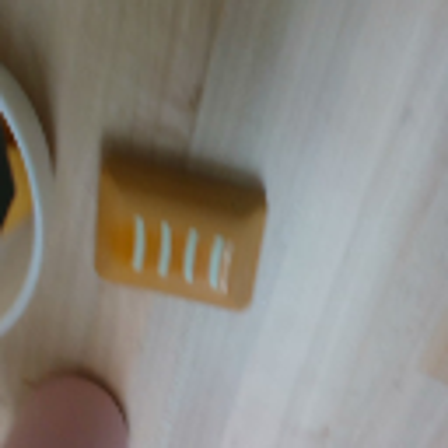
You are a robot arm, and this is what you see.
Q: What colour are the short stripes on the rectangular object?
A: Pale bluish white
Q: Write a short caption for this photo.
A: Striped block on a wooden surface
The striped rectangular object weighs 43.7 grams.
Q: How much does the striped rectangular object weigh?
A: The striped rectangular object weighs 43.7 grams.
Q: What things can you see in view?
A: I can see an orange-brown rectangular object with pale stripes, part of a round white container, and a rounded pink object, all on a light wooden surface.
Q: What is the length of the item at (180, 229) at its widest or tallest, whichever is longer?
A: 9 centimeters
